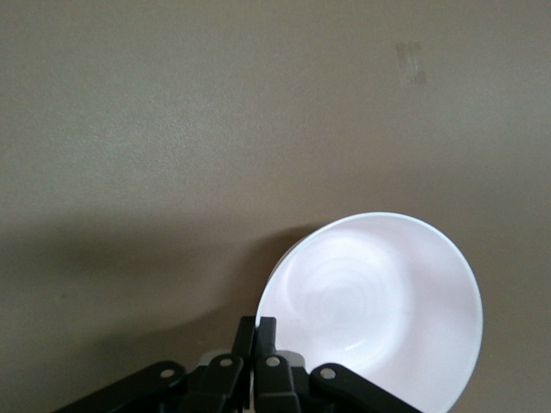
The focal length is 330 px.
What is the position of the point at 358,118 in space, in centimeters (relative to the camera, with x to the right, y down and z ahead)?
(5.2, -6.0, 21.7)

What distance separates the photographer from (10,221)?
154 millimetres

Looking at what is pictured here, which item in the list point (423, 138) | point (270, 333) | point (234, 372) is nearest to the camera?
point (234, 372)

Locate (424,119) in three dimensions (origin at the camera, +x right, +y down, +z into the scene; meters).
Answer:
(0.104, -0.065, 0.236)

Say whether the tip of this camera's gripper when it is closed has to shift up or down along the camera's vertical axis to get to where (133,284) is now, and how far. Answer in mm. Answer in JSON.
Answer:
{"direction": "up", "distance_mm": 23}

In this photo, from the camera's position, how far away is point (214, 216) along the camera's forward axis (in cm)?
18.8

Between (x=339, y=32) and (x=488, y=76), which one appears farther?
(x=488, y=76)

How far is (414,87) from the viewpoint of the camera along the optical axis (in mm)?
232

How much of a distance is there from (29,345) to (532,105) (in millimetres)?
383

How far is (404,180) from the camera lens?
0.23m

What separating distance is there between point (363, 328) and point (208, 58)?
0.18 metres

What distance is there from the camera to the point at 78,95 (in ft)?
0.53

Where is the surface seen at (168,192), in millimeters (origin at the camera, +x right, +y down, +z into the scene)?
(-59, -10, 178)

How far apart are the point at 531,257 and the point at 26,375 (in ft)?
1.20

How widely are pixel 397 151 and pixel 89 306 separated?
0.21m

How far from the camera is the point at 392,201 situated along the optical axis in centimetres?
23.1

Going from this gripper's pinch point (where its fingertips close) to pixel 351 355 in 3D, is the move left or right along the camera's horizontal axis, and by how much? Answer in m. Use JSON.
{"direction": "right", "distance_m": 0.054}

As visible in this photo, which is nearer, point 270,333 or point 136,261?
point 270,333

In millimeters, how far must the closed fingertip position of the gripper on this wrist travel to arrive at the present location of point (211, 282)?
43

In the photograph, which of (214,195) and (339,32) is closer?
(214,195)

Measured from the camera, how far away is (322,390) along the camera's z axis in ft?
0.34

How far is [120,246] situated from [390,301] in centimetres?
15.5

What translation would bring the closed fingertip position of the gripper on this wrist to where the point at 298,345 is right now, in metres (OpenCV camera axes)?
(0.022, 0.015, 0.025)

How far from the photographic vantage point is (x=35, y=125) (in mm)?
155

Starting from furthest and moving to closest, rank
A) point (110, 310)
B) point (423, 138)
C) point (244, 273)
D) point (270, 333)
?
point (423, 138), point (244, 273), point (110, 310), point (270, 333)

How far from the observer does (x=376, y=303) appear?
19.9cm

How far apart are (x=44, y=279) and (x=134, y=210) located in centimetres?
5.3
